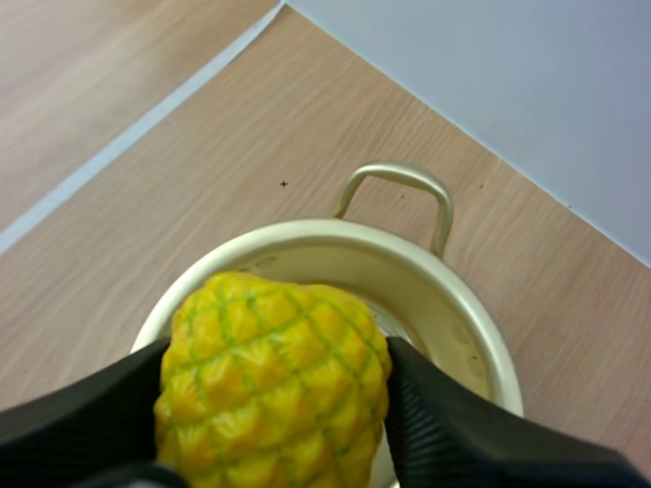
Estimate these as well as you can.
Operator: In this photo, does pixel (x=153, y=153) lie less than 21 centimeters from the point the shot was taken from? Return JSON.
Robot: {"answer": false}
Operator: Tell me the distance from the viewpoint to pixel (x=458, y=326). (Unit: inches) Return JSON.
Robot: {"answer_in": 6.7}
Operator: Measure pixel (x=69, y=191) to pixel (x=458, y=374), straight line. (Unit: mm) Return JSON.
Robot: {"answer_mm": 262}
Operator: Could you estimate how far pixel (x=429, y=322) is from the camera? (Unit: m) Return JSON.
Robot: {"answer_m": 0.186}
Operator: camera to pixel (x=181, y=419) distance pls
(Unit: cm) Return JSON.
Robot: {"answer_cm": 8.6}
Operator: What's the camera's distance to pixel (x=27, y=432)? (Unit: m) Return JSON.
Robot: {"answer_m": 0.063}
